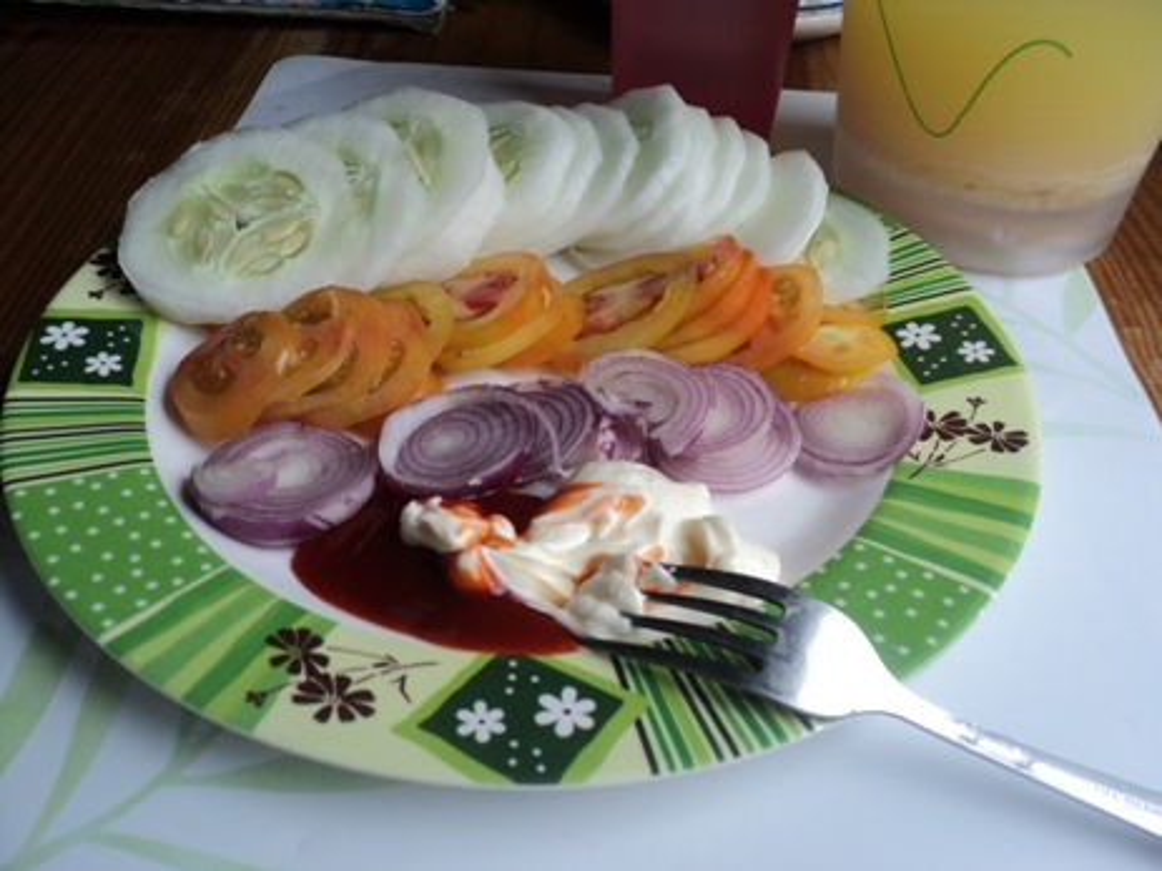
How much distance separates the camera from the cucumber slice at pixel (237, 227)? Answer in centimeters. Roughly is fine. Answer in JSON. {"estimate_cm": 47}
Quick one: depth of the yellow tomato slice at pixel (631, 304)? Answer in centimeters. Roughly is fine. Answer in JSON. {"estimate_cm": 48}
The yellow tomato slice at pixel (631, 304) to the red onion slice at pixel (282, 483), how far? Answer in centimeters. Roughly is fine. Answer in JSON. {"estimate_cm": 11}
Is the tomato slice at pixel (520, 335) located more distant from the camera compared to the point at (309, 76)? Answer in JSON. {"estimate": false}
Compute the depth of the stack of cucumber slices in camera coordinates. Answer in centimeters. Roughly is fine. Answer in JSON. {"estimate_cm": 47}
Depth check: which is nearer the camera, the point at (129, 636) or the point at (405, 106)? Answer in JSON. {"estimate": "point at (129, 636)"}
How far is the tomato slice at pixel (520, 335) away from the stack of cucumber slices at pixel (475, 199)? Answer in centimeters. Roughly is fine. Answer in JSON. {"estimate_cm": 4}
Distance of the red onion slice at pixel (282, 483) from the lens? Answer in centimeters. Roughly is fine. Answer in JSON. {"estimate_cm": 42}
